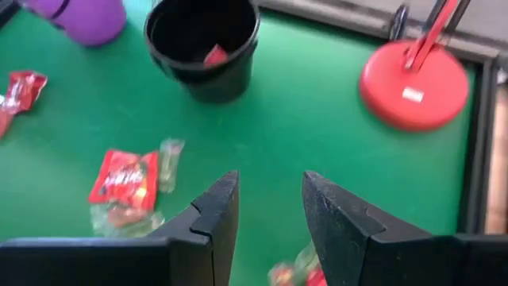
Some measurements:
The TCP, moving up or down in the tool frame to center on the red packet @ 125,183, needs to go 12 centimeters down.
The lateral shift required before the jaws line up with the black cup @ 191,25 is 10 centimeters to the left.
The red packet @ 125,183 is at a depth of 35 centimeters.
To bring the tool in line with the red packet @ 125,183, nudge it left.
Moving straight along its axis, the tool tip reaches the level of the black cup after 33 centimeters.
